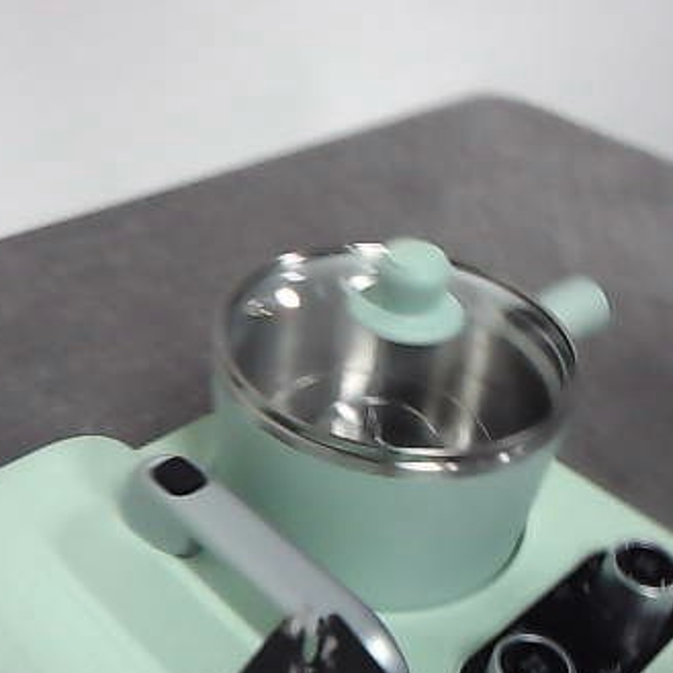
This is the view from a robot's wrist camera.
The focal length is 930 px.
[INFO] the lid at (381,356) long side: 15.9 cm.
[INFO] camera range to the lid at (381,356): 46.9 cm.
